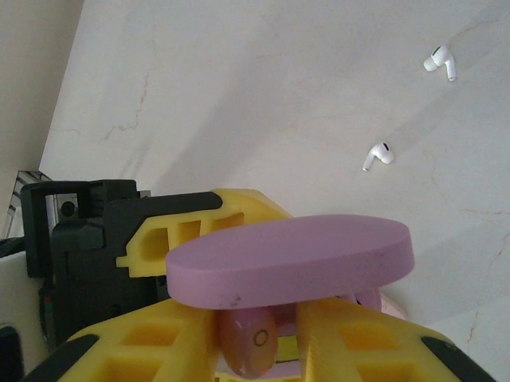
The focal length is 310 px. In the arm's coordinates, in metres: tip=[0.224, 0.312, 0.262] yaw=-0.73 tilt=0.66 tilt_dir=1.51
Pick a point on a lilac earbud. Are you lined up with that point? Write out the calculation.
Lilac earbud: pixel (245, 346)
Spot straight below the gripper: (257, 302)
Gap right in the image ~ 0.005 m (measured in the arm's xy plane; from this camera angle, the point appears left of the landing spot)
Gap up in the image ~ -0.005 m
Image right, in the arm's axes = (cos(yaw), sin(yaw)) = (cos(-0.73), sin(-0.73)) = (0.745, -0.667)
Image up, in the arm's axes = (-sin(yaw), cos(yaw)) = (0.667, 0.745)
Move = gap right * image right + gap up * image up = 0.005 * (0.745, -0.667) + (-0.005) * (0.667, 0.745) = (0.000, -0.007) m
Goal = tip + move = (0.224, 0.312) + (0.000, -0.007) = (0.224, 0.305) m
Distance to move = sqrt(0.000**2 + (-0.007)**2) = 0.007 m
Lined up (within 0.02 m)? 0.007 < 0.02, so yes
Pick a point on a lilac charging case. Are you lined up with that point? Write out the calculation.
Lilac charging case: pixel (291, 259)
Spot straight below the gripper: (257, 302)
Gap right in the image ~ 0.020 m
Gap up in the image ~ 0.019 m
Image right, in the arm's axes = (cos(yaw), sin(yaw)) = (cos(-0.73), sin(-0.73)) = (0.745, -0.667)
Image up, in the arm's axes = (-sin(yaw), cos(yaw)) = (0.667, 0.745)
Move = gap right * image right + gap up * image up = 0.020 * (0.745, -0.667) + 0.019 * (0.667, 0.745) = (0.028, 0.001) m
Goal = tip + move = (0.224, 0.312) + (0.028, 0.001) = (0.252, 0.313) m
Distance to move = sqrt(0.028**2 + 0.001**2) = 0.028 m
Lined up (within 0.02 m)? 0.028 >= 0.02, so no
